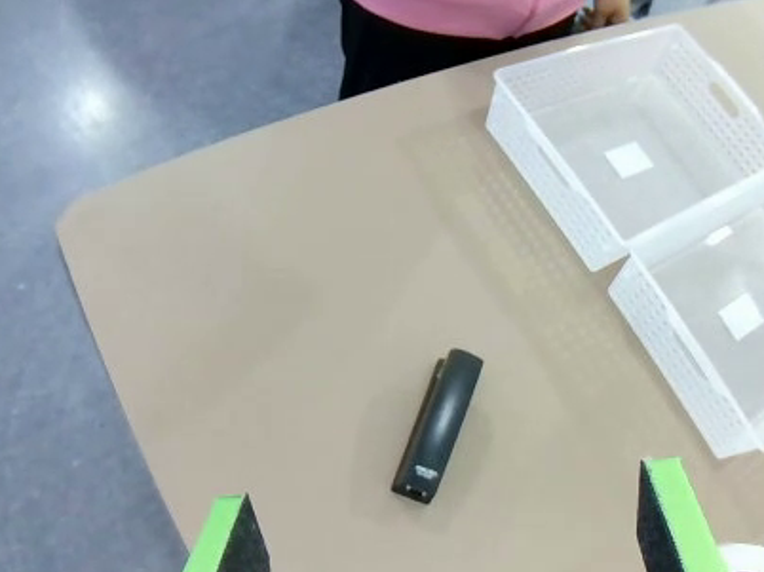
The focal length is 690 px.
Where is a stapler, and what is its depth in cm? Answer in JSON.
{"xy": [436, 424], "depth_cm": 51.1}
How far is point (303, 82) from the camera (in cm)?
186.1
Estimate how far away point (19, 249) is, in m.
1.498
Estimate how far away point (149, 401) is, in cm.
51.8
